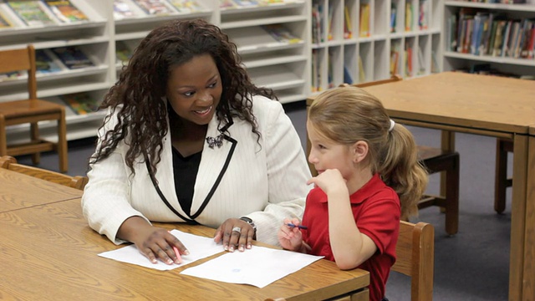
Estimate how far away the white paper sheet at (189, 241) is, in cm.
194.1
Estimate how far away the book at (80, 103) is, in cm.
596.9
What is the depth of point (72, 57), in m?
5.859
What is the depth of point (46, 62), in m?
5.727
